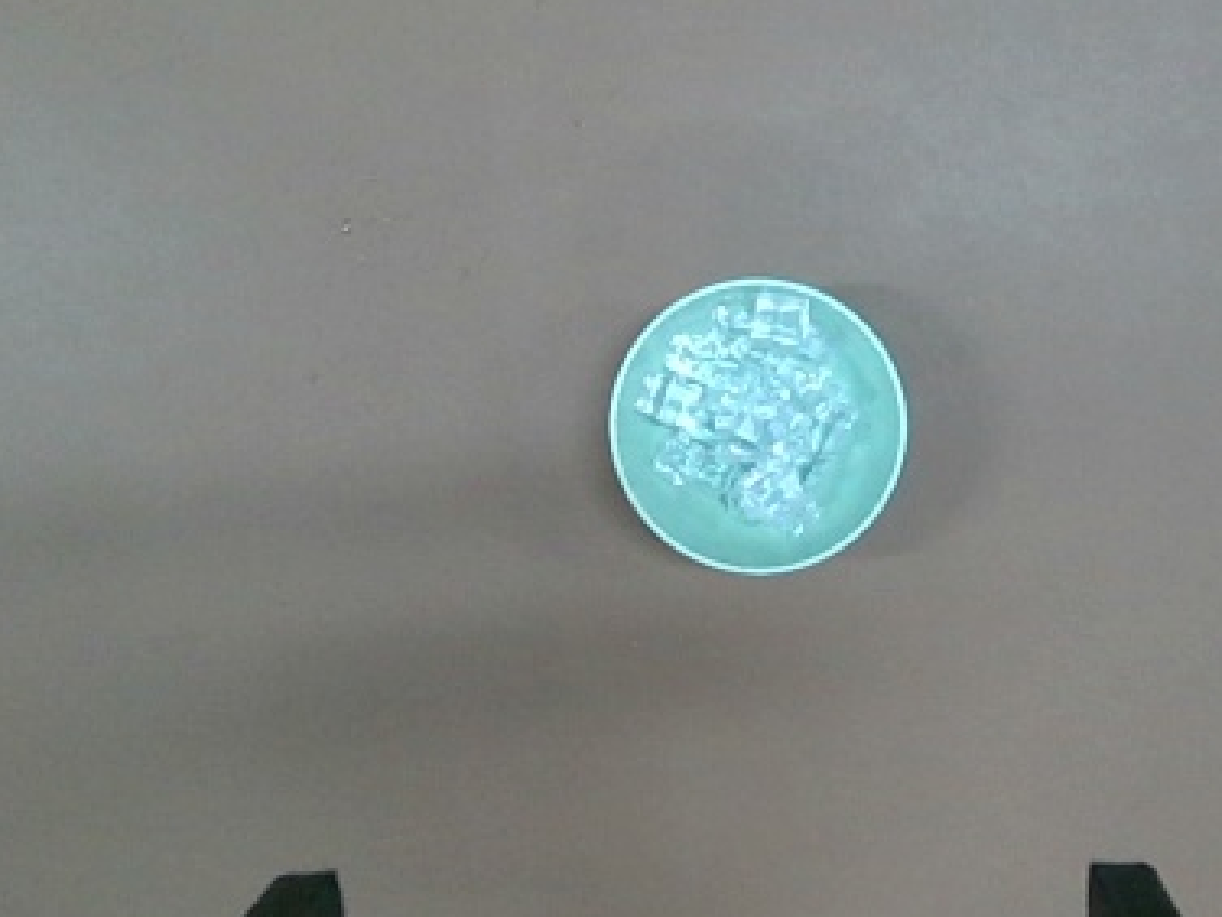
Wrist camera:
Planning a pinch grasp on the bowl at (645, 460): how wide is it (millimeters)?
about 137 mm

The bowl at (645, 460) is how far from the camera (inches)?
about 23.2 in

